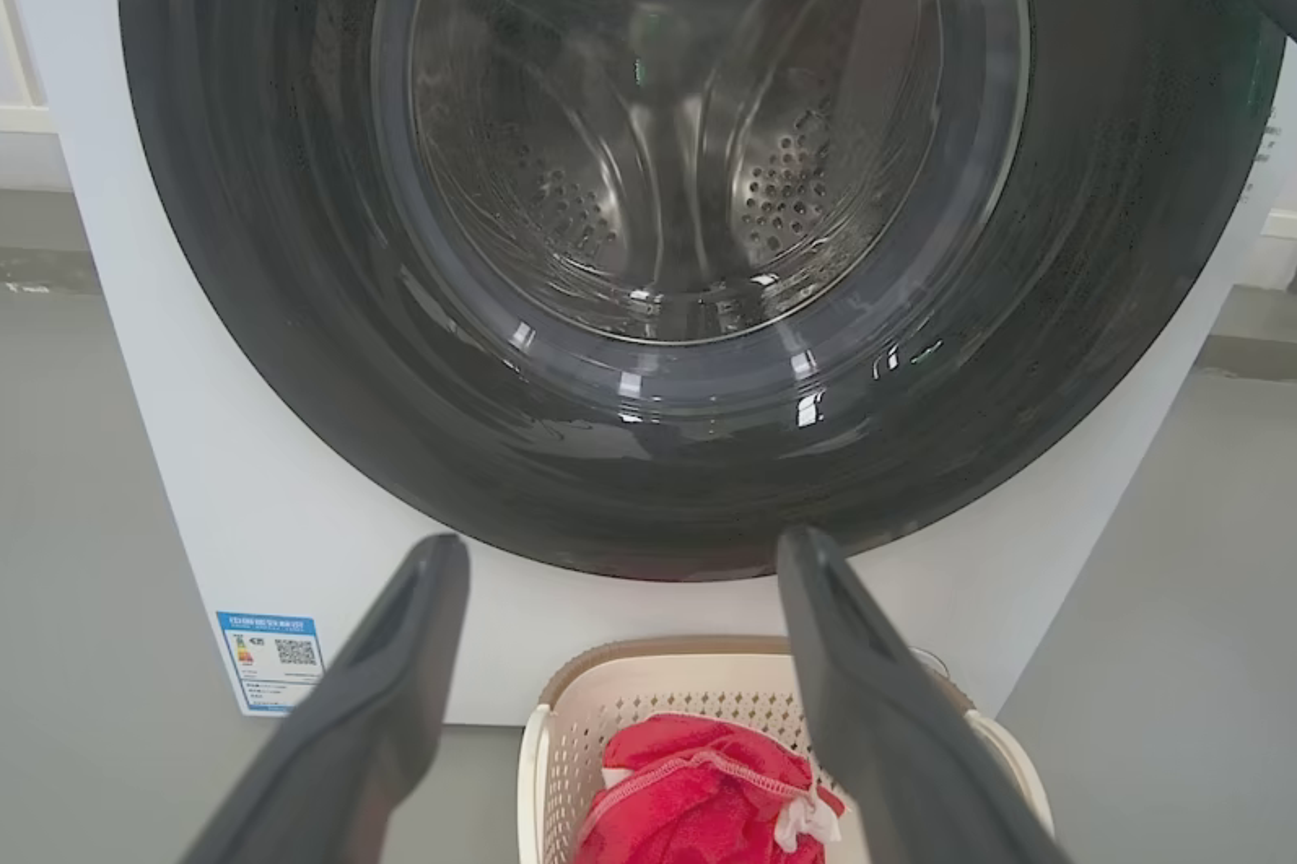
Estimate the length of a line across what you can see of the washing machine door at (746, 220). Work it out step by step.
Physical size ≈ 46.0 cm
Opposite edges: (170, 220), (1226, 220)
Size in pixels = 1226 − 170 = 1056 px
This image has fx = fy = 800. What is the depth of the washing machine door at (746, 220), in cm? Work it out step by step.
Depth = focal length × physical size / size in pixels = 800 × 46.0 / 1056 = 34.8 cm
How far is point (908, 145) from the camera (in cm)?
37.9
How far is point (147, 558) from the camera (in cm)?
75.5
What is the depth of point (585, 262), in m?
0.433
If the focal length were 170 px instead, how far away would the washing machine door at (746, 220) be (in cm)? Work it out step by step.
Depth = focal length × physical size / size in pixels = 170 × 46.0 / 1056 = 7.4 cm
